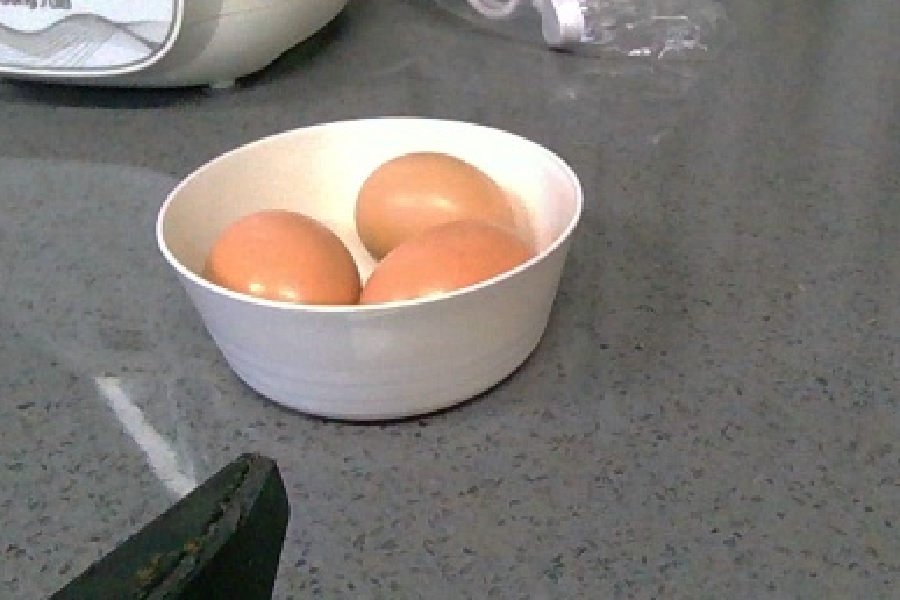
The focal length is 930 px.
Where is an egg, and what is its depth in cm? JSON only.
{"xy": [275, 254], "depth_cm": 24.8}
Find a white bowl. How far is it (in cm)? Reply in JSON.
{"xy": [419, 356], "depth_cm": 23.3}
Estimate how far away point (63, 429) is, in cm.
24.8
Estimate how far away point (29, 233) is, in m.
0.339
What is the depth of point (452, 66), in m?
0.507
